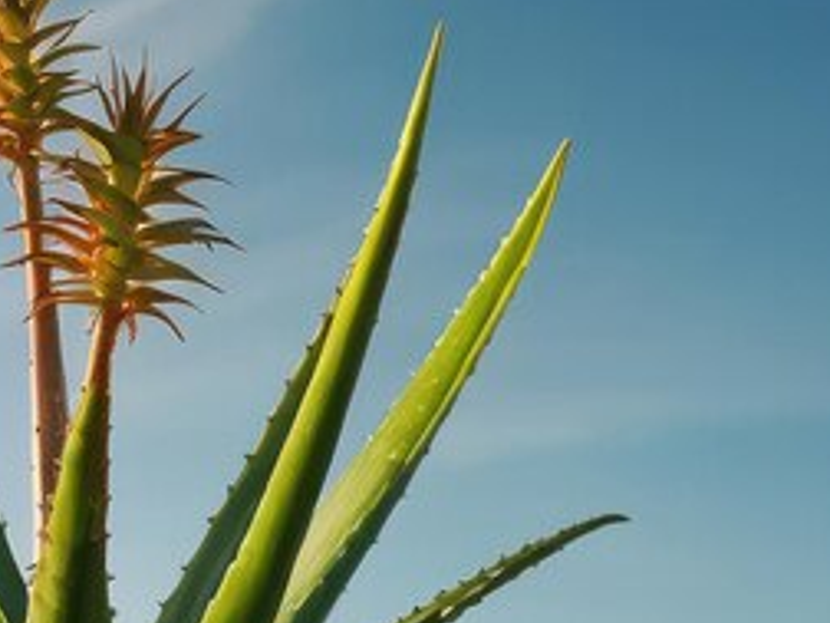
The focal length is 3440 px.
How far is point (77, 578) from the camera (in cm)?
115.6
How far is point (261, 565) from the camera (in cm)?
115.0
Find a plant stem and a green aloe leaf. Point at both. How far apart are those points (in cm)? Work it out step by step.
Plant stem: pixel (41, 354), depth ~ 126.4 cm
Green aloe leaf: pixel (255, 568), depth ~ 115.1 cm
Gap across the image ~ 11.4 cm
Depth gap = 126.4 - 115.1 = 11.3 cm
Total distance = sqrt(gap across the image**2 + depth gap**2) = sqrt(11.4**2 + 11.3**2) = 16.1 cm
